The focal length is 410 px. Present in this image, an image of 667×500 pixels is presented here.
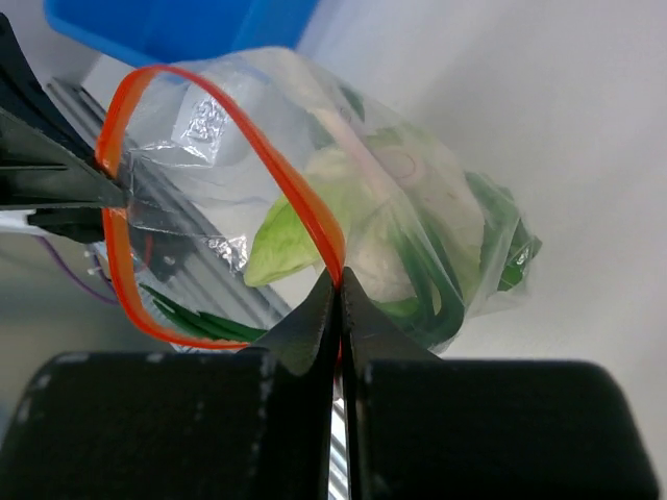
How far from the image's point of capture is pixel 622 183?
1.333ft

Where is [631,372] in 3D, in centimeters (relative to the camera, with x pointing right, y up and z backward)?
(28.2, -14.7, -38.3)

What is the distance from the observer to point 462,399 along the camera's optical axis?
3.2 centimetres

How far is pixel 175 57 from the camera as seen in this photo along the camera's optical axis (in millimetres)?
608

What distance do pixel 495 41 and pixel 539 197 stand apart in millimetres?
183

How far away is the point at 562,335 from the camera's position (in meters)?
0.407

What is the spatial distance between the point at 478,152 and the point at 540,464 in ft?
1.513

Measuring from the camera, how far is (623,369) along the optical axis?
1.263 feet

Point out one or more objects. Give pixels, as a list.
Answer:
- leafy food (287,234)

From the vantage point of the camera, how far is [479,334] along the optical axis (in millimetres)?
432

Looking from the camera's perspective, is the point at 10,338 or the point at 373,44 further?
the point at 10,338

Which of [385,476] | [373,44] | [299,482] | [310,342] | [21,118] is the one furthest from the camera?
[373,44]

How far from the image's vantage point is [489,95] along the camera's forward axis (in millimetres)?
459

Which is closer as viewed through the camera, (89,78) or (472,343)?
(472,343)

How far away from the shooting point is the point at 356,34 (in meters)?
0.515

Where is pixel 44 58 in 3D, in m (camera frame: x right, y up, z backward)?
(-0.457, 0.248, -0.641)

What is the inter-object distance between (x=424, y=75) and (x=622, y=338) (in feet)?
1.147

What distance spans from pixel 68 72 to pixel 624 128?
0.793 m
